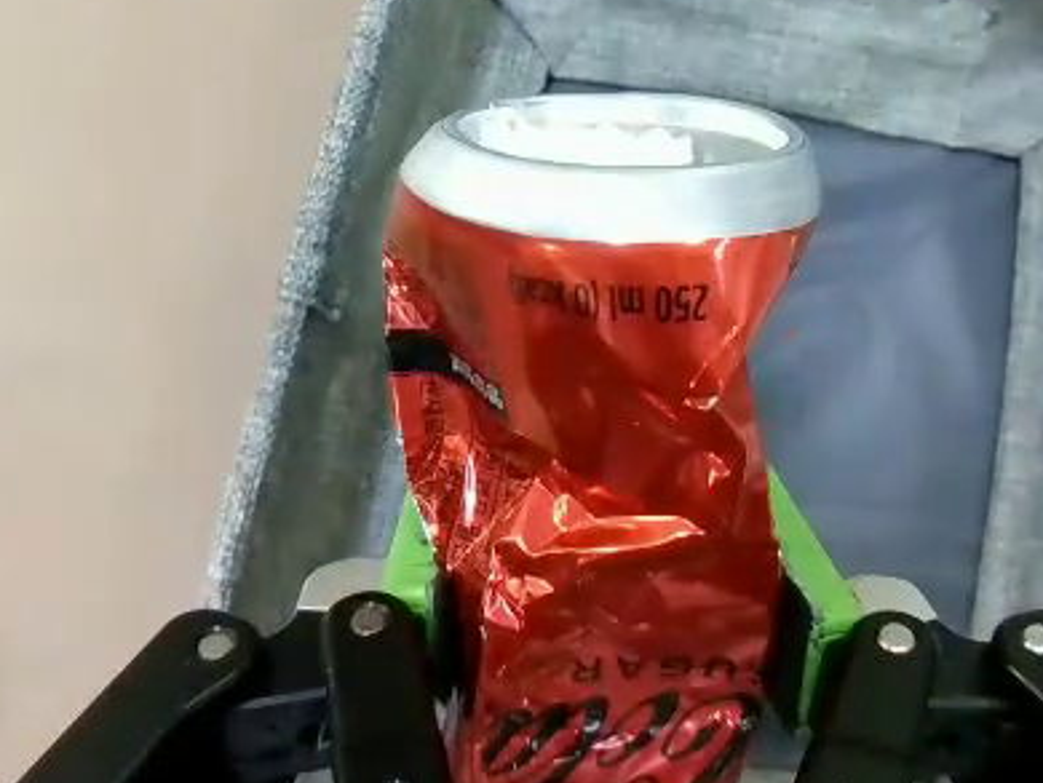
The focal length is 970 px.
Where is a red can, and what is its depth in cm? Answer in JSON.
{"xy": [595, 247], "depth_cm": 10.1}
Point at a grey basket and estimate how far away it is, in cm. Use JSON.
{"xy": [921, 4], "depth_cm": 26.8}
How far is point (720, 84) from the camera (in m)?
0.317
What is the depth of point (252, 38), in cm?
36.9
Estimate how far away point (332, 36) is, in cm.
36.6
